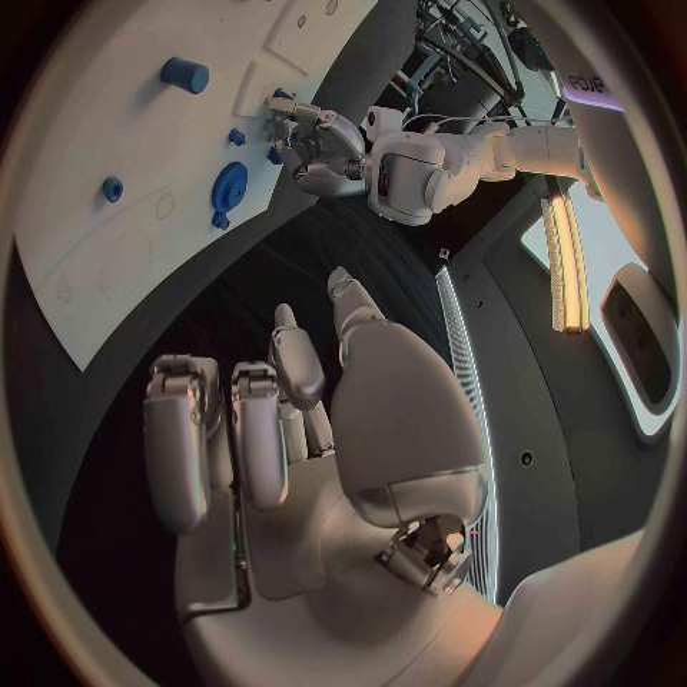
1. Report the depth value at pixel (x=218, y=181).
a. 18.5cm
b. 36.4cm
a
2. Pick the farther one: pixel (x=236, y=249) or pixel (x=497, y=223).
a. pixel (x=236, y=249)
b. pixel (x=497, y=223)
b
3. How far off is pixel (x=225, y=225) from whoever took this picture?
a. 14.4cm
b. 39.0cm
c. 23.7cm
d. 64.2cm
c
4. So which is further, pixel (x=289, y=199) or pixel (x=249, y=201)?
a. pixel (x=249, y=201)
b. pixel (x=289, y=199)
b
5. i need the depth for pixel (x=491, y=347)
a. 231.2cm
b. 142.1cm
b
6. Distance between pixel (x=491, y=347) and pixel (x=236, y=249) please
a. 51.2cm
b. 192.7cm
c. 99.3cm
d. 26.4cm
b
